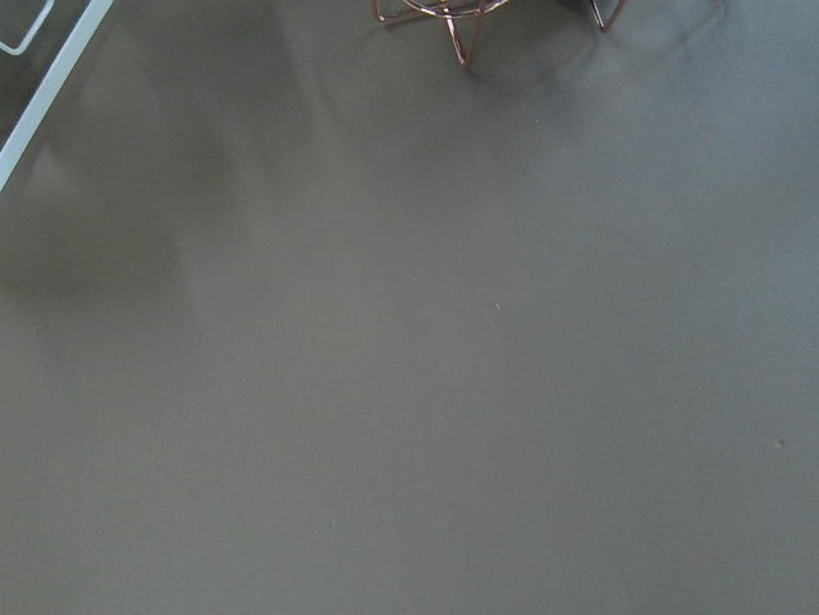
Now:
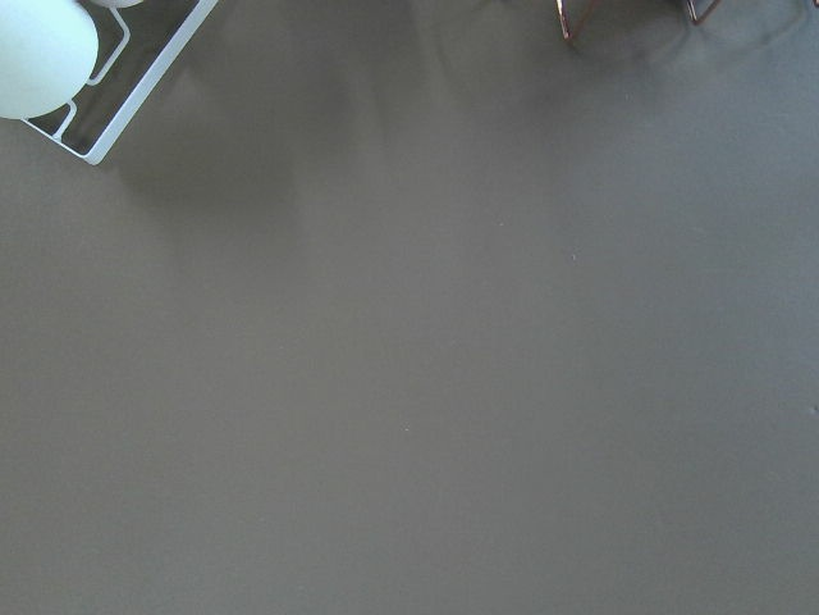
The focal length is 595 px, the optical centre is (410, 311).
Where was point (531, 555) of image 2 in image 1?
[514, 565]
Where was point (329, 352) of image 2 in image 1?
[307, 368]
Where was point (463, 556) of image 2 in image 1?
[446, 569]
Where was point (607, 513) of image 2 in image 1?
[588, 521]
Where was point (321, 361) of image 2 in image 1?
[299, 378]
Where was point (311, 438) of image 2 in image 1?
[291, 455]
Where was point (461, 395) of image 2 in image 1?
[440, 407]
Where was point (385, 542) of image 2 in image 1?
[368, 557]
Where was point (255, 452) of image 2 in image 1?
[235, 471]
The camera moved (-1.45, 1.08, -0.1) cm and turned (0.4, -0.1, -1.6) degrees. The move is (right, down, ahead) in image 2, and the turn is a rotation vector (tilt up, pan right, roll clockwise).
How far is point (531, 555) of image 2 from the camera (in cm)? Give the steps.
Same point in image 1: (514, 565)
Lens distortion: small
With the camera's turn undone = (514, 565) rotated by (-0.4, 0.1, 1.6) degrees = (508, 573)
Disparity in x = 508 − 531 = -23 px
Pixels from centre = 508 − 410 = 98 px
Depth = (focal length × move right − pixels from centre × move ahead) ÷ disparity = (595 × (-1.45) − 98 × (-0.1)) ÷ (-23) = (-862.75 − (-9.8)) ÷ (-23) = -852.95 ÷ (-23) = 37.1 cm
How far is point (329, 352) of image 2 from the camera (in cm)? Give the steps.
Same point in image 1: (307, 368)
Lens distortion: small
With the camera's turn undone = (307, 368) rotated by (-0.4, 0.1, 1.6) degrees = (306, 369)
Disparity in x = 306 − 329 = -23 px
Pixels from centre = 306 − 410 = -104 px
Depth = (focal length × move right − pixels from centre × move ahead) ÷ disparity = (595 × (-1.45) − (-104) × (-0.1)) ÷ (-23) = (-862.75 − 10.4) ÷ (-23) = -873.15 ÷ (-23) = 38.0 cm
